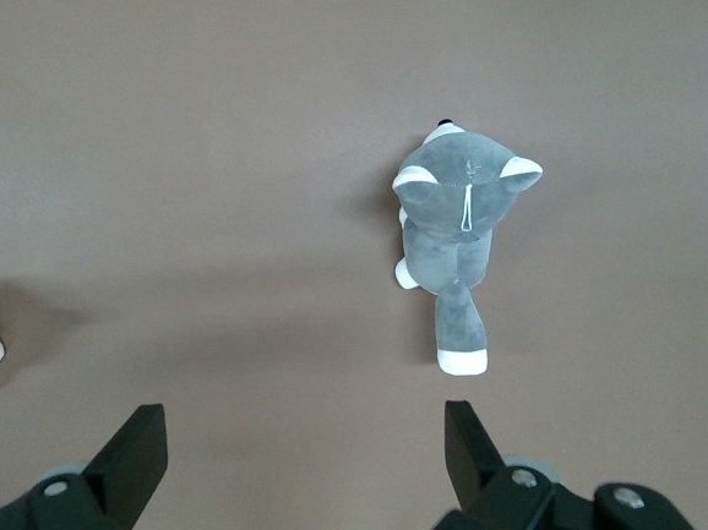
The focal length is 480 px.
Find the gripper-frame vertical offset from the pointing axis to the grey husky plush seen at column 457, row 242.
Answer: Up 16 millimetres
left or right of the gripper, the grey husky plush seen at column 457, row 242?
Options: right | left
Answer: right
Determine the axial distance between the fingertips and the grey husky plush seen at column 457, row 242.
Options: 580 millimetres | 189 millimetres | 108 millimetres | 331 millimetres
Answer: 331 millimetres
